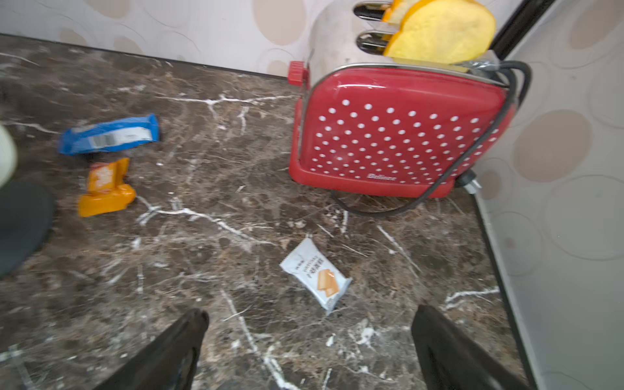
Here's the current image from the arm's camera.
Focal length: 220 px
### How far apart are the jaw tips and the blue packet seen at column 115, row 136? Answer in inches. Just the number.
16.5

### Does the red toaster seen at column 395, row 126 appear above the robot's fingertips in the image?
yes

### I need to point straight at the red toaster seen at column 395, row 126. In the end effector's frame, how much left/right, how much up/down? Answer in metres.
right by 0.093; up by 0.041

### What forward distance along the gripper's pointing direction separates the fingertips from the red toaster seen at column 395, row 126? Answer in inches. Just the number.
7.5

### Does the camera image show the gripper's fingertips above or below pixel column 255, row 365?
above

